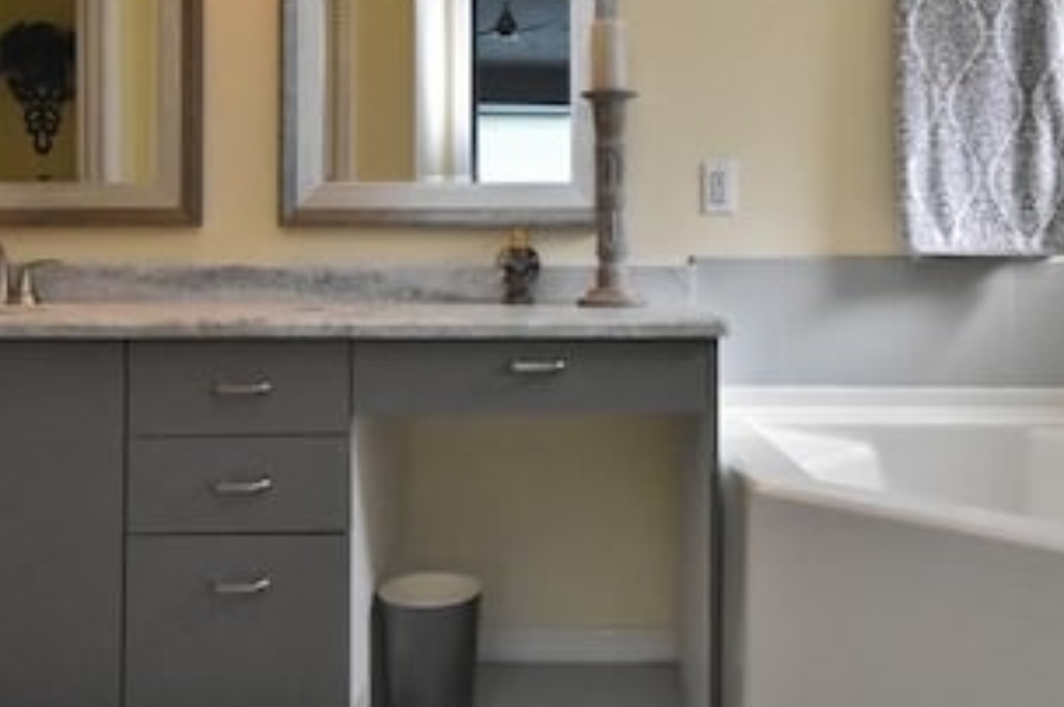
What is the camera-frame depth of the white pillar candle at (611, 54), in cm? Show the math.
Edge pixels: (608, 17), (608, 91)
Actual span parallel to the image plane ≈ 14.6 cm
Span in the image = 91 − 17 = 74 px
Focal length ≈ 990 px
Depth = focal length × actual span / span in the image = 990 × 14.6 / 74 = 195.3 cm
